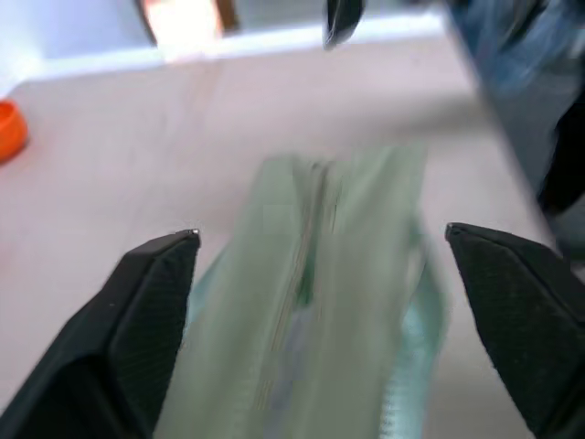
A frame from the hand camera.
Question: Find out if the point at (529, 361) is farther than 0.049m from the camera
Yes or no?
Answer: Yes

